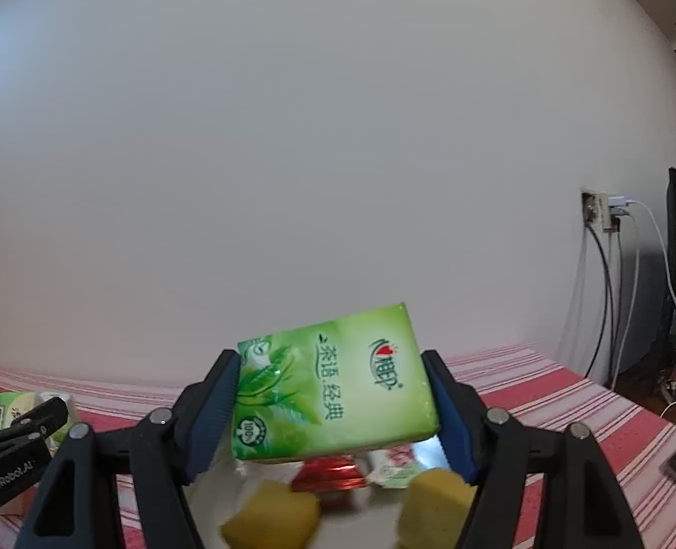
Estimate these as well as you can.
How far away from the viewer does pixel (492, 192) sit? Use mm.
Approximately 491 mm.
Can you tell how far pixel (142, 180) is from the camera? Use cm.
Approximately 38.8 cm.
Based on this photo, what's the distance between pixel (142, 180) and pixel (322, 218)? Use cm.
Approximately 28.9 cm.
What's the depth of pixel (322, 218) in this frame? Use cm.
Approximately 44.8 cm.
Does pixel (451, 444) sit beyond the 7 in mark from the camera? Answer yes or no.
No.
